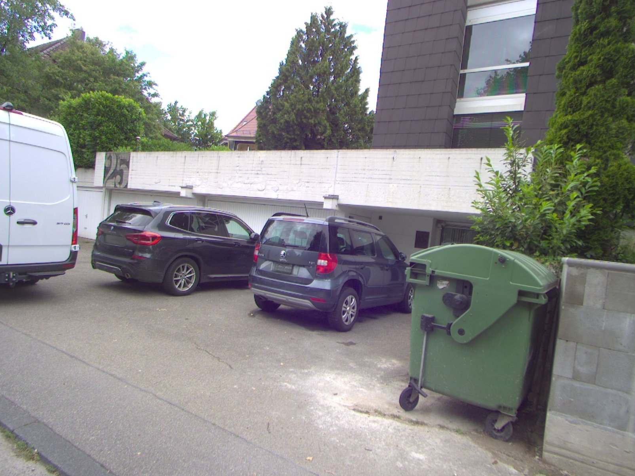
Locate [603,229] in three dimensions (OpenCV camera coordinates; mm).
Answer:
(3114, -83, 4255)

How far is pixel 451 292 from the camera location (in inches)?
124

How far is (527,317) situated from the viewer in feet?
9.33

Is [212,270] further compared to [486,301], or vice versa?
[212,270]

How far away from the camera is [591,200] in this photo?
4.29 metres

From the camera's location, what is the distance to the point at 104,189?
1612 cm

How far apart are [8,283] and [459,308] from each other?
5.79 m

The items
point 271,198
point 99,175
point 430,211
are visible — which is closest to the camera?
point 430,211

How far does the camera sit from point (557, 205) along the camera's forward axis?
4204 millimetres

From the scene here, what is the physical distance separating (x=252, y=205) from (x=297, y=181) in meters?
2.20

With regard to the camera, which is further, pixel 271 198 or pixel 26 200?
pixel 271 198

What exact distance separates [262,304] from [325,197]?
3959 millimetres

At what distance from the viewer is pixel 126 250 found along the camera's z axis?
22.1ft

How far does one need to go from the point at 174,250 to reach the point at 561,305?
233 inches

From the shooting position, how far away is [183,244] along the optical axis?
7131 millimetres

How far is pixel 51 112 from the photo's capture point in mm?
20411

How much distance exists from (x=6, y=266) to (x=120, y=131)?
12.1m

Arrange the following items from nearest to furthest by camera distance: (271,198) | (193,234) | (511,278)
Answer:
(511,278)
(193,234)
(271,198)

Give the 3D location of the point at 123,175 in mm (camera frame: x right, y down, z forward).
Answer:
(-7185, -2200, 14580)

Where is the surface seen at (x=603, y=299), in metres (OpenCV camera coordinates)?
(1.94, 0.40, 2.64)

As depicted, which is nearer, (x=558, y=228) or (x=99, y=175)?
(x=558, y=228)

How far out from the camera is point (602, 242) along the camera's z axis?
4238 millimetres

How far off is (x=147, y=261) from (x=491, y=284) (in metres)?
5.60
